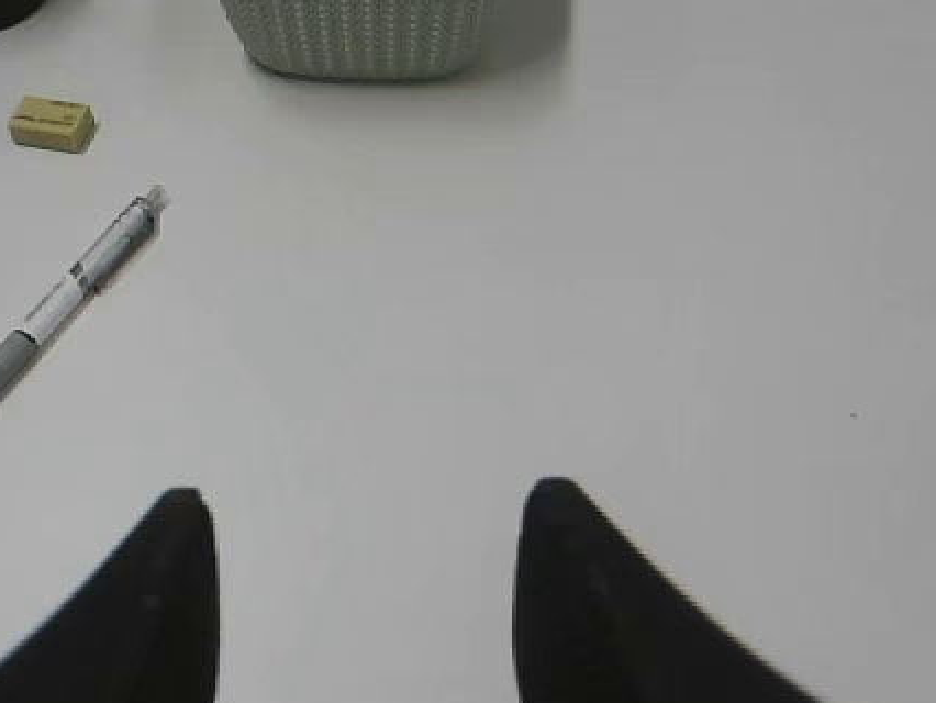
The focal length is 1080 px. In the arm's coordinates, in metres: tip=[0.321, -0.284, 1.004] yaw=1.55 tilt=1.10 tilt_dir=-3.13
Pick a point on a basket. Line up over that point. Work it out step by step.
Basket: pixel (324, 9)
Going straight down, the gripper lands: below the image
Offset right in the image ≈ -0.023 m
Offset up in the image ≈ 0.360 m
Image right, in the arm's axes = (cos(yaw), sin(yaw)) = (cos(1.55), sin(1.55)) = (0.021, 1.000)
Image up, in the arm's axes = (-sin(yaw), cos(yaw)) = (-1.000, 0.021)
Move = offset right · image right + offset up · image up = -0.023 · (0.021, 1.000) + 0.360 · (-1.000, 0.021) = (-0.360, -0.015) m
Target = tip + move = (0.321, -0.284) + (-0.360, -0.015) = (-0.039, -0.299) m
Distance to move = √((-0.360)² + (-0.015)²) = 0.360 m
Lined up before moving (within 0.02 m)? 0.360 ≥ 0.02, so no
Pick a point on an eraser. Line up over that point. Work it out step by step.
Eraser: pixel (47, 121)
Going straight down, the gripper lands: below the image
Offset right in the image ≈ -0.152 m
Offset up in the image ≈ 0.330 m
Image right, in the arm's axes = (cos(yaw), sin(yaw)) = (cos(1.55), sin(1.55)) = (0.021, 1.000)
Image up, in the arm's axes = (-sin(yaw), cos(yaw)) = (-1.000, 0.021)
Move = offset right · image right + offset up · image up = -0.152 · (0.021, 1.000) + 0.330 · (-1.000, 0.021) = (-0.333, -0.145) m
Target = tip + move = (0.321, -0.284) + (-0.333, -0.145) = (-0.012, -0.429) m
Distance to move = √((-0.333)² + (-0.145)²) = 0.363 m
Lined up before moving (within 0.02 m)? 0.363 ≥ 0.02, so no
